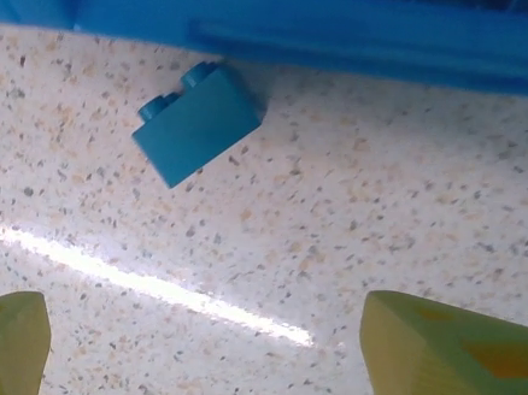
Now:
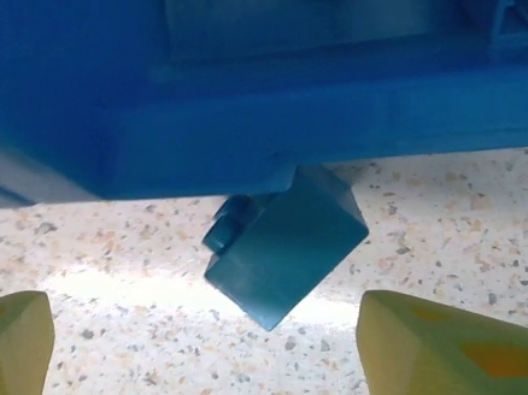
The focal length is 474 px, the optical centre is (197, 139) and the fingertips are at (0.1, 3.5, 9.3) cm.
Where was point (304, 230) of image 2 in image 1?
[213, 113]
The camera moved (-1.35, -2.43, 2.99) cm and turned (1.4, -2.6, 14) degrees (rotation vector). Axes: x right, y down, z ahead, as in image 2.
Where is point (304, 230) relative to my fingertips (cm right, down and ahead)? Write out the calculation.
In image 1: (213, 113)
Lens distortion: small
With the camera's turn undone = (213, 113) rotated by (-1.4, 2.6, -14) degrees = (229, 119)
Parallax in y = 119 - 230 = -111 px
Pixels from centre = 119 - 139 = -20 px
Depth = (focal length * move down - pixels from centre * move ahead) / parallax = (474 * (-2.43) - (-20) * 2.99) / (-111) = (-1151.82 - (-59.8)) / (-111) = -1092.02 / (-111) = 9.8 cm
Right of the camera = (x - centre x) * depth / focal length = (304 - 197) * 9.8 / 474 = 2.2 cm
Down from the camera = (y - centre y) * depth / focal length = (230 - 139) * 9.8 / 474 = 1.9 cm
Offset = (right, down, depth) - fingertips = (2.2, 1.9, 9.8) - (0.1, 3.5, 9.3) = (2.1, -1.6, 0.5) cm
Between the fingers? maybe
